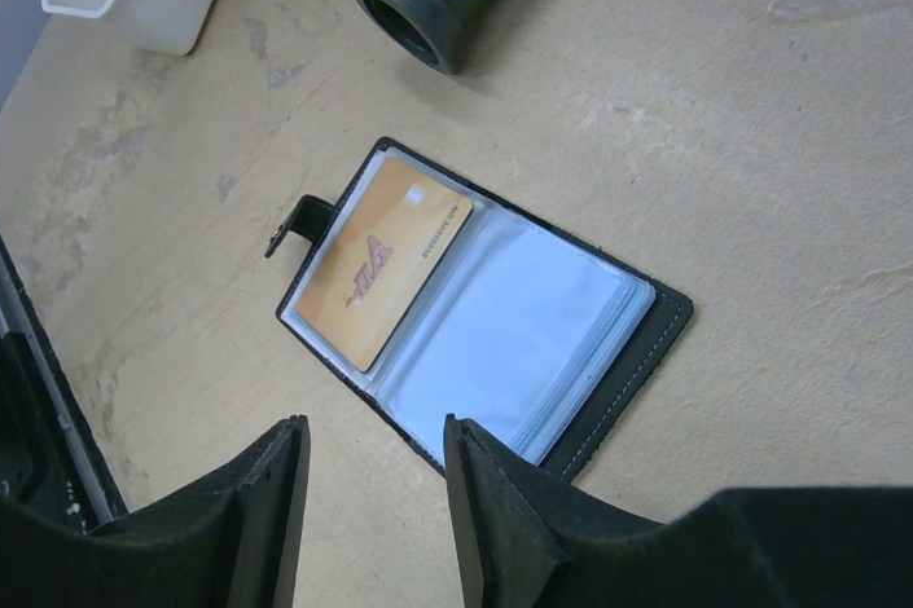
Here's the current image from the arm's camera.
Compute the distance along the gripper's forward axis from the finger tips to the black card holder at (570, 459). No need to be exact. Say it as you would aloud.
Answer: one centimetre
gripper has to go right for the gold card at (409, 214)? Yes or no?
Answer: yes
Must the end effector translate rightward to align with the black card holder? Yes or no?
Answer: yes
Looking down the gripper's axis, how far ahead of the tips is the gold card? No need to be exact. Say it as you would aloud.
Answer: twelve centimetres
